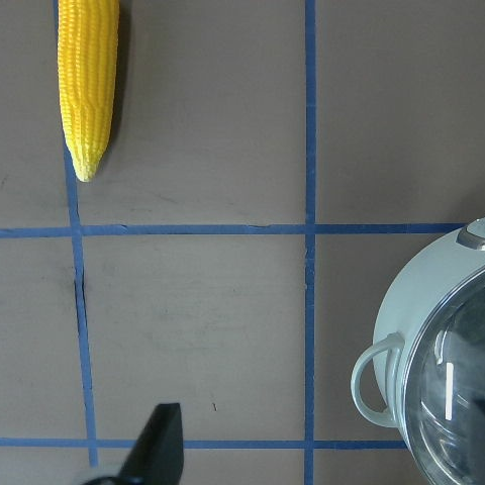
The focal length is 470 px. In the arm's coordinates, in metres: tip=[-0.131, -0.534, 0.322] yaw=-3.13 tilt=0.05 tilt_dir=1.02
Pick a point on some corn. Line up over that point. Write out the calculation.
Corn: at (87, 24)
Where the gripper would land: (305, 253)
Offset right in the picture ≈ -0.191 m
Offset up in the picture ≈ 0.211 m
Picture right, in the arm's axes = (cos(yaw), sin(yaw)) = (cos(-3.13), sin(-3.13)) = (-1.000, -0.012)
Picture up, in the arm's axes = (-sin(yaw), cos(yaw)) = (0.012, -1.000)
Move = offset right × picture right + offset up × picture up = -0.191 × (-1.000, -0.012) + 0.211 × (0.012, -1.000) = (0.194, -0.209) m
New position = tip + move = (-0.131, -0.534) + (0.194, -0.209) = (0.063, -0.743) m
Distance to move = √(0.194² + (-0.209)²) = 0.285 m
Lined up already (within 0.02 m)? 0.285 ≥ 0.02, so no
